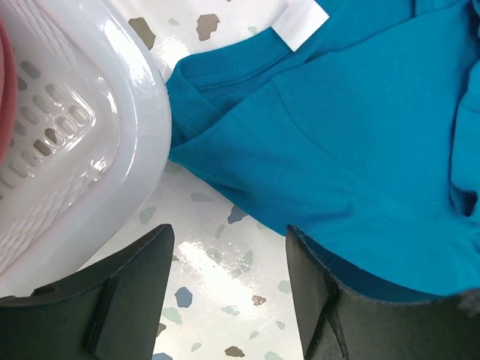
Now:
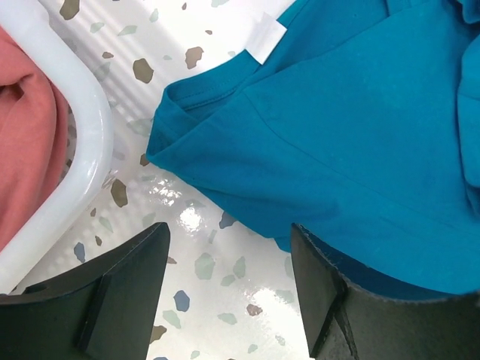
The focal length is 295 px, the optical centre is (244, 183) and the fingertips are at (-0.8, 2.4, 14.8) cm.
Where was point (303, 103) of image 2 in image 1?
[327, 99]
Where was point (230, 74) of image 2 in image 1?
[251, 55]
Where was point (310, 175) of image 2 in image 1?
[328, 173]
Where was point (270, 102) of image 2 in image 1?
[297, 95]
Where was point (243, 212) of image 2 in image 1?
[256, 208]
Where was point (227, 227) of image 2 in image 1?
[236, 221]
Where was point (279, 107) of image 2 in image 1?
[305, 101]
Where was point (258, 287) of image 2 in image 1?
[263, 279]
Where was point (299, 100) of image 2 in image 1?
[324, 95]
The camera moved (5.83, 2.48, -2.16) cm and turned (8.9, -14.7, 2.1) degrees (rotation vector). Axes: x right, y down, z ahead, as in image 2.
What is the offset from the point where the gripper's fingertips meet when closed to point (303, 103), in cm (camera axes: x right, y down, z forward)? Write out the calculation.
Match in image 1: (327, 99)
Lens distortion: small
Corrected for the turn = (327, 99) rotated by (-8.9, 14.7, -2.1) degrees = (410, 136)
Disparity in x = 410 − 303 = 107 px
Pixels from centre = 410 − 244 = 166 px
Depth = (focal length × move right − pixels from centre × move ahead) / disparity = (295 × 5.83 − 166 × (-2.16)) / 107 = (1719.85 − (-358.56)) / 107 = 2078.41 / 107 = 19.4 cm
Right of the camera = (x − centre x) × depth / focal length = (303 − 244) × 19.4 / 295 = 3.9 cm
Down from the camera = (y − centre y) × depth / focal length = (103 − 183) × 19.4 / 295 = -5.3 cm
Offset = (right, down, depth) − fingertips = (3.9, -5.3, 19.4) − (-0.8, 2.4, 14.8) = (4.7, -7.7, 4.6) cm
Is that point where the fingertips would close? no
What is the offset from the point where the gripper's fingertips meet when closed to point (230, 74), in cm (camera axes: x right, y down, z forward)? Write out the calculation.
Match in image 1: (251, 55)
Lens distortion: small
Corrected for the turn = (251, 55) rotated by (-8.9, 14.7, -2.1) degrees = (323, 101)
Disparity in x = 323 − 230 = 93 px
Pixels from centre = 323 − 244 = 79 px
Depth = (focal length × move right − pixels from centre × move ahead) / disparity = (295 × 5.83 − 79 × (-2.16)) / 93 = (1719.85 − (-170.64)) / 93 = 1890.49 / 93 = 20.3 cm
Right of the camera = (x − centre x) × depth / focal length = (230 − 244) × 20.3 / 295 = -1.0 cm
Down from the camera = (y − centre y) × depth / focal length = (74 − 183) × 20.3 / 295 = -7.5 cm
Offset = (right, down, depth) − fingertips = (-1.0, -7.5, 20.3) − (-0.8, 2.4, 14.8) = (-0.2, -9.9, 5.5) cm
Is that point where the fingertips would close? no
